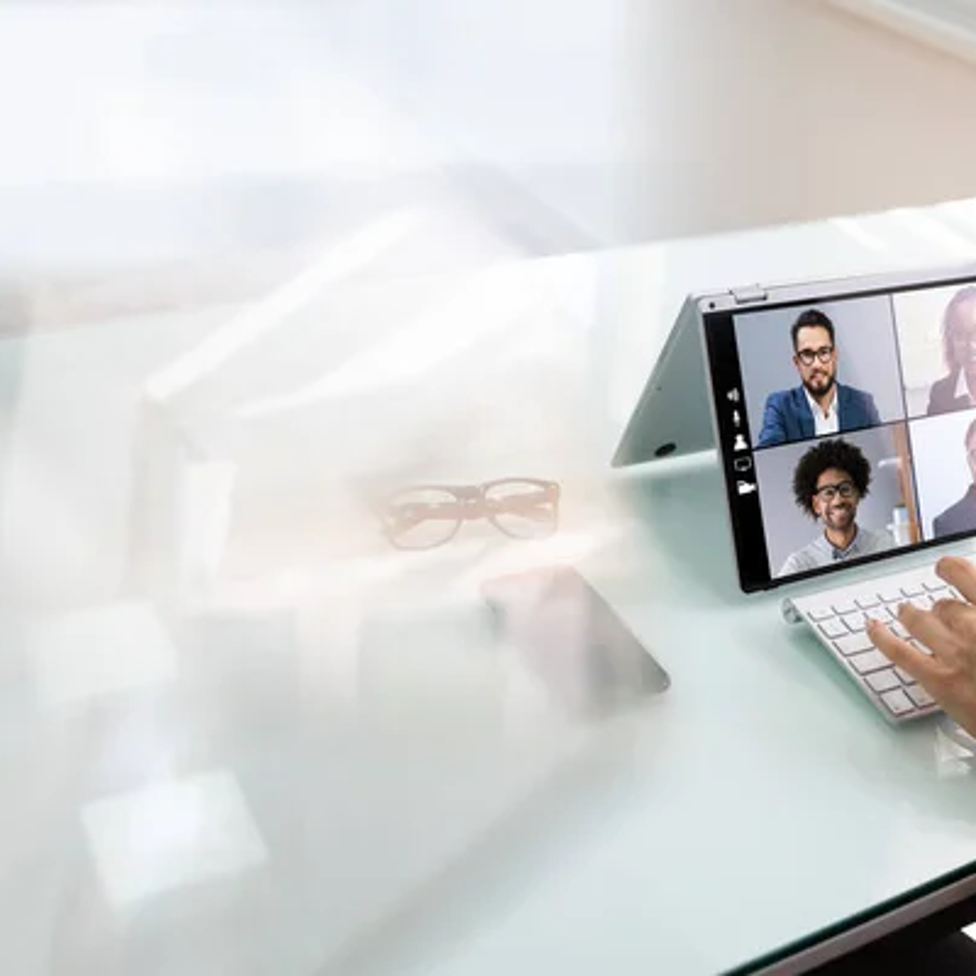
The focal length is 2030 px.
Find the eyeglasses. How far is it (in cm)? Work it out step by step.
Pixel: (472, 503)
Opposite edges: (384, 520), (557, 503)
Span in the image = √((557 − 384)² + (520 − 503)²) = 174 px
Actual span ≈ 14.0 cm
Distance from the camera = focal length × actual span / span in the image = 2030 × 14.0 / 174 = 163.3 cm
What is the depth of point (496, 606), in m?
1.535
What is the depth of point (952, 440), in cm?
163.1
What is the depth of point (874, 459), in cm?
160.0
